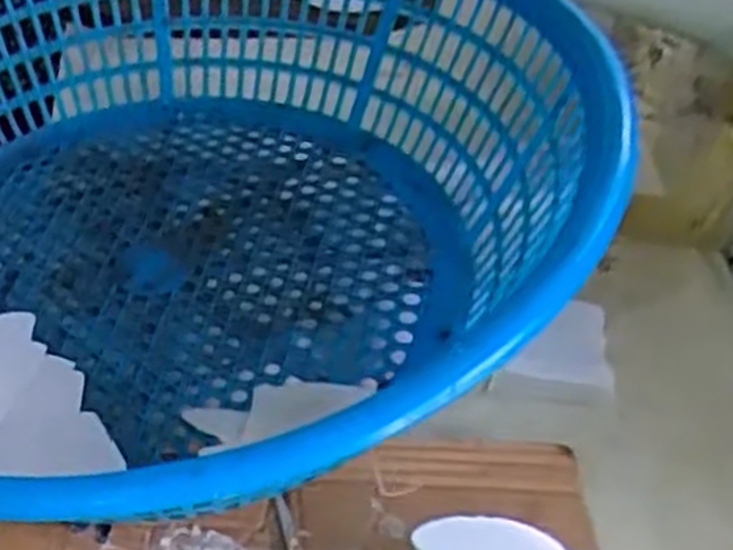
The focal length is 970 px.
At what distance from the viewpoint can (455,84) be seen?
2.232 ft

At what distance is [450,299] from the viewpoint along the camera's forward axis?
24.19 inches

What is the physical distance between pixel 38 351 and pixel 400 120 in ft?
1.005

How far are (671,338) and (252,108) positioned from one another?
13.13 inches

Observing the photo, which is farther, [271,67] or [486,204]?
[271,67]

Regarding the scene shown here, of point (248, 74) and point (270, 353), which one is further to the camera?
point (248, 74)

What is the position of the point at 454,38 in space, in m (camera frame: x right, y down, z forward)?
(0.051, -0.155, 0.682)

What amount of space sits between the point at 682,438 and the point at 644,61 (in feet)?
0.828

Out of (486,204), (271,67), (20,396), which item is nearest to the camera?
(20,396)

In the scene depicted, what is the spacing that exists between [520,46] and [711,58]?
0.449 ft

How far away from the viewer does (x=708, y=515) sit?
0.625 meters

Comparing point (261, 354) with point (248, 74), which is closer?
point (261, 354)

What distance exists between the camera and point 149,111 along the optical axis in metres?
0.765

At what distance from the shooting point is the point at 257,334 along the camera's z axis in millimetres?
594

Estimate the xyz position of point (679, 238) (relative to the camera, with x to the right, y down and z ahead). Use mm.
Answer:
(206, -24, 762)

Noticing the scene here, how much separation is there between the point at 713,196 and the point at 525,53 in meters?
0.178

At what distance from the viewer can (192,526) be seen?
0.526 m

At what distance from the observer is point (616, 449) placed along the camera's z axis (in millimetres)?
648

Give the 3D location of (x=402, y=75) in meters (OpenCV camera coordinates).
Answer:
(0.019, -0.140, 0.720)

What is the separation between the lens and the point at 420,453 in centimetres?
57.9

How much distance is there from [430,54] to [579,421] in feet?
0.856

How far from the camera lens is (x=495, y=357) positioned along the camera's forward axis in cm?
42.3

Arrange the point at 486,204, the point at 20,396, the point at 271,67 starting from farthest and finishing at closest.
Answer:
the point at 271,67
the point at 486,204
the point at 20,396
